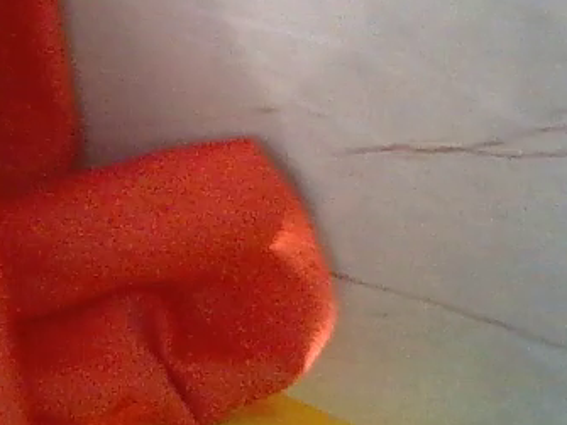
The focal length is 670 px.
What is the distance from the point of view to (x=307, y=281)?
7.7 centimetres

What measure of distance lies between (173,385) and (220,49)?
0.127 feet

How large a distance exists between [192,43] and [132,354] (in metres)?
0.036

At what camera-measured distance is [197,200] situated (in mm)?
73

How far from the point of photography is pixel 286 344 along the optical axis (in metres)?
0.078

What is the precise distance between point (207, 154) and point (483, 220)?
29 mm

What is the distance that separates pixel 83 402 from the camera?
2.97 inches

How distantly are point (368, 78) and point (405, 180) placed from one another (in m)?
0.011

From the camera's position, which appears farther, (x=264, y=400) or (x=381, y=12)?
(x=264, y=400)

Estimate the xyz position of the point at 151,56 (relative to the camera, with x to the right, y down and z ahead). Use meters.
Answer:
(-0.015, -0.017, 0.072)

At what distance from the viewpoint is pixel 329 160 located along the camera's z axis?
72 mm

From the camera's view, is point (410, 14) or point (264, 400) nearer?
point (410, 14)

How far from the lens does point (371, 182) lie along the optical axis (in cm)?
7.1

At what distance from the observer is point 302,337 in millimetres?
79

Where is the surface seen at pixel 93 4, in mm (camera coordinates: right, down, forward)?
(-21, -23, 71)

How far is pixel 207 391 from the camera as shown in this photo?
7.8 cm

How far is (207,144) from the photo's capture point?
2.92 inches

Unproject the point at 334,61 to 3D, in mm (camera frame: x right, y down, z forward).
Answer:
(5, -15, 66)
